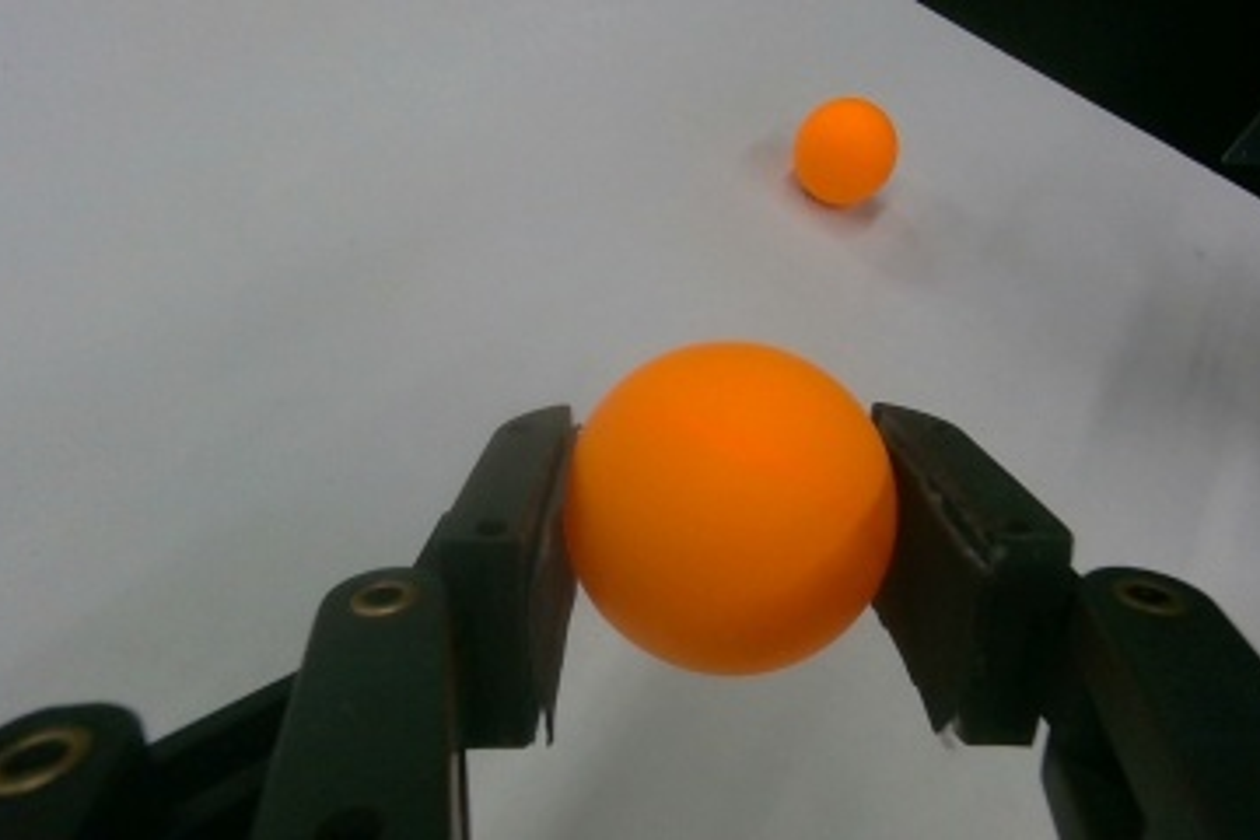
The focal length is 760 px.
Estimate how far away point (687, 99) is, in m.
0.327
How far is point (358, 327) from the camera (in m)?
0.222
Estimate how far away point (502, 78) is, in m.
0.305
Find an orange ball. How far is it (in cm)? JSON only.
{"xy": [733, 481], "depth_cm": 7.1}
